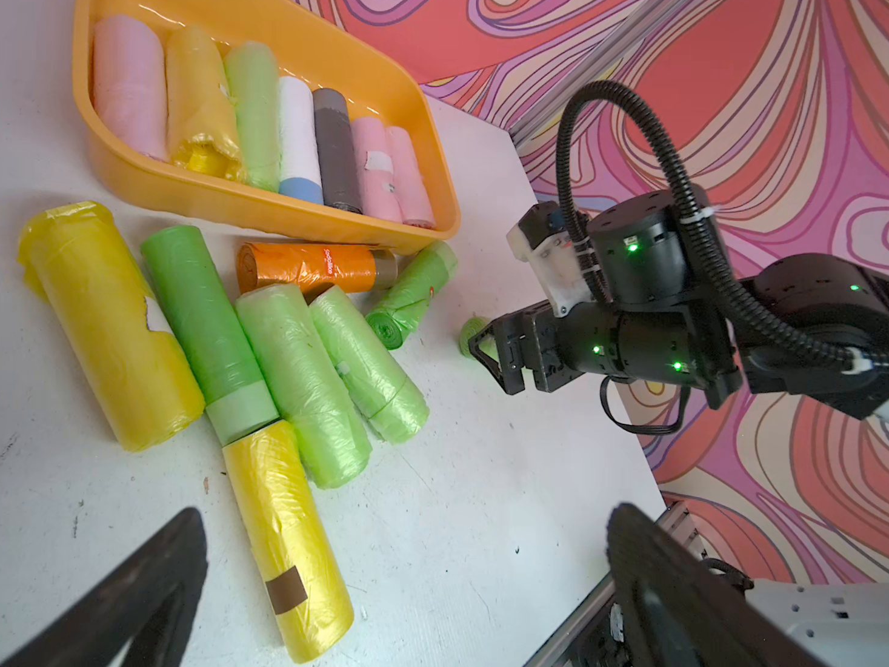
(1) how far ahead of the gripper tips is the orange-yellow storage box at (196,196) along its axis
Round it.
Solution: 9 inches.
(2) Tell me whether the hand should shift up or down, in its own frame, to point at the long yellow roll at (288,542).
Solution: Down.
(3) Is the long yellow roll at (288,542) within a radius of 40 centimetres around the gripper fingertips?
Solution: Yes.
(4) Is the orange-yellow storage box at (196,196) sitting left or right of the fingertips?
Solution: Left.
